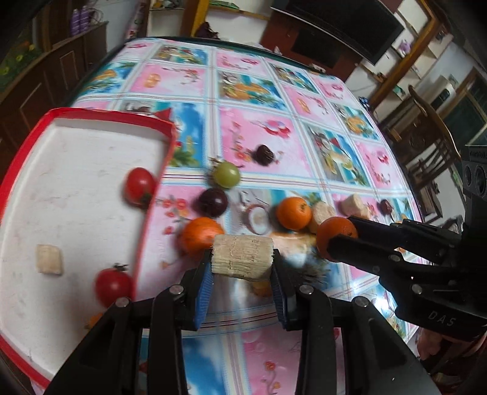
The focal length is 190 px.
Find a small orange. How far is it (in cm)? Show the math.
Position in the image: (293, 213)
Edge pixels: (284, 199), (303, 227)
Apparent span = √((303 - 284)² + (227 - 199)²) = 34 px
Real span ≈ 3.4 cm
Distance from the camera = focal length · real span / apparent span = 190 · 3.4 / 34 = 19.0 cm
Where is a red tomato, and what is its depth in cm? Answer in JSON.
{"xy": [112, 283], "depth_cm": 9.8}
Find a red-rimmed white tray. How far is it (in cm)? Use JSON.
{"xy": [100, 139], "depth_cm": 16.4}
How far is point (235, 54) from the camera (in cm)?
38.5
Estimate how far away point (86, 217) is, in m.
0.128
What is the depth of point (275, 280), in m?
0.089
